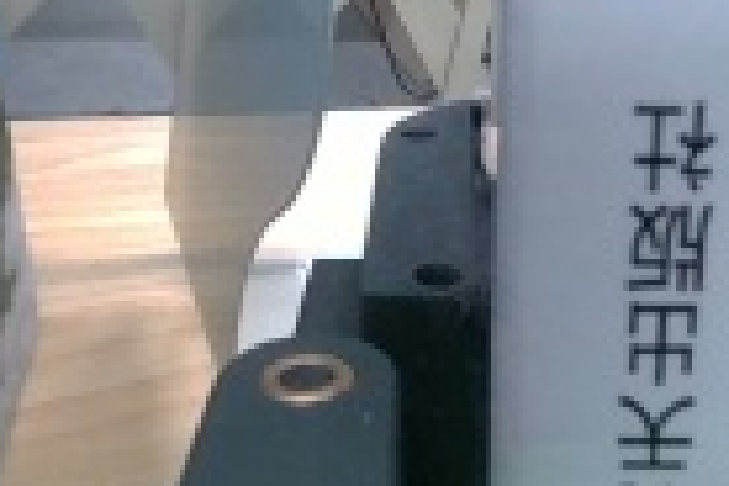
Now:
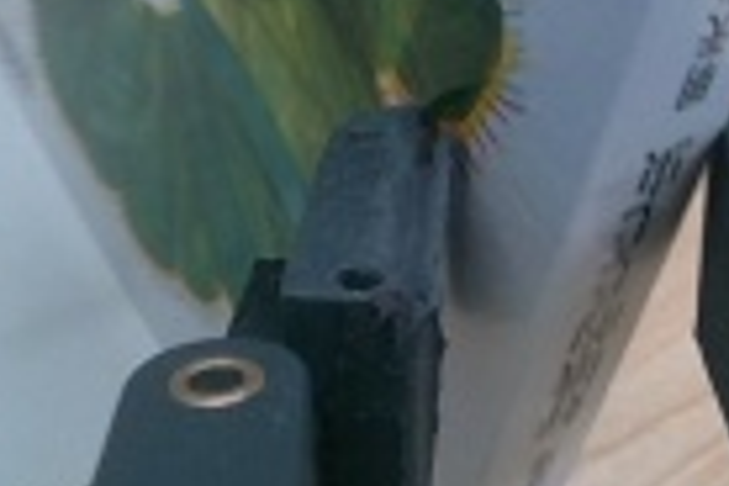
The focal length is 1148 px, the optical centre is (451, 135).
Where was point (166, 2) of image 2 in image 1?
hidden
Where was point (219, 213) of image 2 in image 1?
hidden
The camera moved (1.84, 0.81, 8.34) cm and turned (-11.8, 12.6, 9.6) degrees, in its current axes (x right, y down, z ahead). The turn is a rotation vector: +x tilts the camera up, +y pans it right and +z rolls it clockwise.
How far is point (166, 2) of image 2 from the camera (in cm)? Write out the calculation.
Same point in image 1: hidden, so can't triangulate
Depth ≈ 15.7 cm
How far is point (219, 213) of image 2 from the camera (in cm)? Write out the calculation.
Same point in image 1: hidden, so can't triangulate
Depth ≈ 15.3 cm
